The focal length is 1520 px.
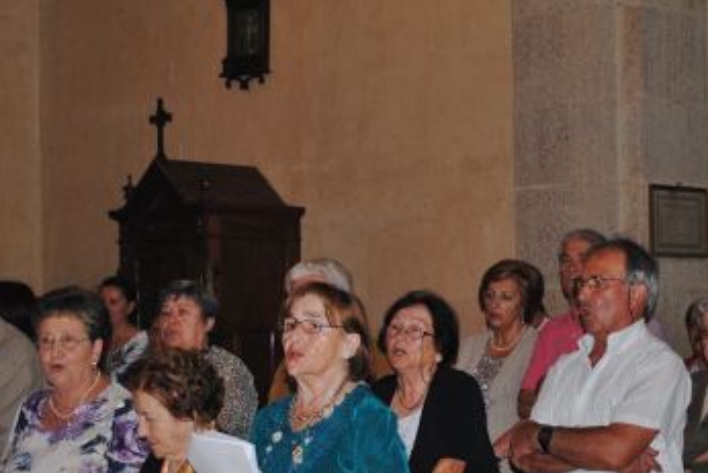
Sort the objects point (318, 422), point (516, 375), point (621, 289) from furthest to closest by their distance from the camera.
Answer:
point (516, 375), point (621, 289), point (318, 422)

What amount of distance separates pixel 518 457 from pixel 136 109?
24.9 ft

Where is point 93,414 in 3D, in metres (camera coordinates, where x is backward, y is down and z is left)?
(-4.08, 0.47, 0.69)

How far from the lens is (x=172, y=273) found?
9.75 m

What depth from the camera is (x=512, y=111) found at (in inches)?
329

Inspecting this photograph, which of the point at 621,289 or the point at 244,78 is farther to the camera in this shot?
the point at 244,78

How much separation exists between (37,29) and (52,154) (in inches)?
40.0

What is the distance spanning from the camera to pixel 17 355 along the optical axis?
4612 millimetres

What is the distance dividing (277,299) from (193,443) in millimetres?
6620

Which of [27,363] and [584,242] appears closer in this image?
[27,363]

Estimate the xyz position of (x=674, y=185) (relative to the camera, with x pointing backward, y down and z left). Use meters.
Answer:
(-8.00, -0.27, -1.69)

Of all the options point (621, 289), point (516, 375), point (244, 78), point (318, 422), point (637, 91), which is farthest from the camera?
point (244, 78)

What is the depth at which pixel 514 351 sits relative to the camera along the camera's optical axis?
5.77 m

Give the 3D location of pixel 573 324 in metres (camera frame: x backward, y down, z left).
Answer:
(-5.67, 0.33, -0.82)

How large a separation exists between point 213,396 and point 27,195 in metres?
8.99

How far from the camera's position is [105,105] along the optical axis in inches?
454

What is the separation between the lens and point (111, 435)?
405 centimetres

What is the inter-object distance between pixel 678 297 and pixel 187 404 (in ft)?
16.7

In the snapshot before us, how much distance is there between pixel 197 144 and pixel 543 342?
17.1 ft

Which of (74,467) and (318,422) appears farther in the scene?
(74,467)

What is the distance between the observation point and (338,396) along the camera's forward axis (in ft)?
10.9

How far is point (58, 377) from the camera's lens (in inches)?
161

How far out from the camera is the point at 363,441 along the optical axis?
10.5 ft
